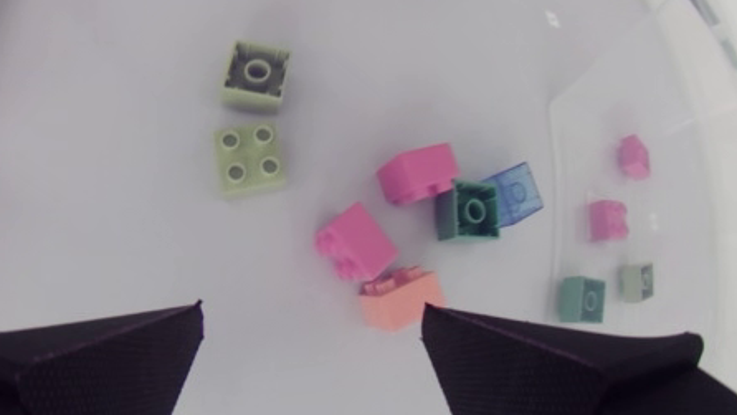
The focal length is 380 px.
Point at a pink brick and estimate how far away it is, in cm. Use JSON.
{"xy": [352, 242], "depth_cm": 16.7}
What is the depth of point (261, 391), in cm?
17.6
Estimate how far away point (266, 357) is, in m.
0.180
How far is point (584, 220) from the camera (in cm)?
24.2
